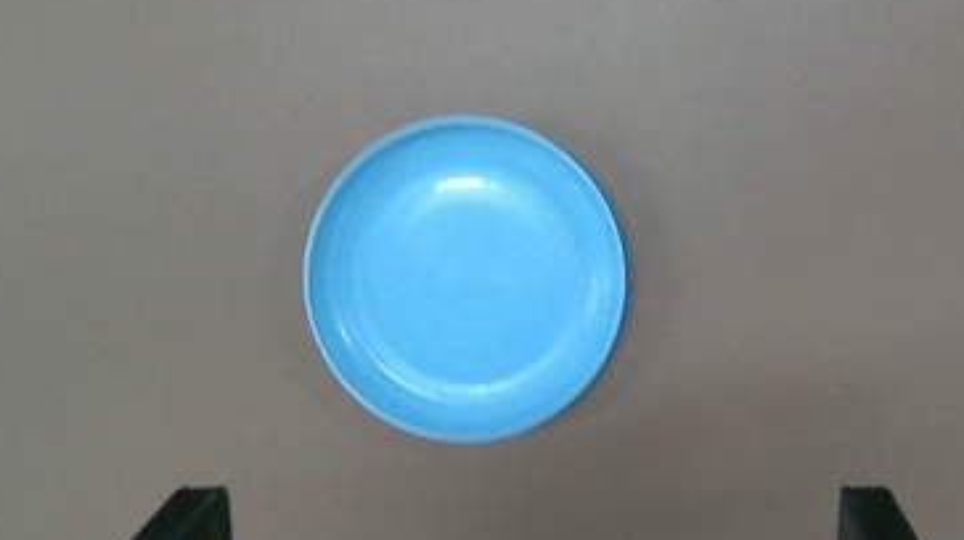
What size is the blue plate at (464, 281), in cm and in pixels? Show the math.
Actual span: about 20.0 cm
Opposite edges: (464, 117), (464, 440)
Apparent span = 440 - 117 = 323 px
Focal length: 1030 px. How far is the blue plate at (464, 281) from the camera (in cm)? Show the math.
Depth = focal length * actual span / apparent span = 1030 * 20.0 / 323 = 63.8 cm
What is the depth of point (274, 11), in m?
0.658
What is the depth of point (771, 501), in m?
0.644
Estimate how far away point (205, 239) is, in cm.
65.7
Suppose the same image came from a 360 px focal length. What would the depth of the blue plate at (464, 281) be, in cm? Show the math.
Depth = focal length * actual span / apparent span = 360 * 20.0 / 323 = 22.3 cm
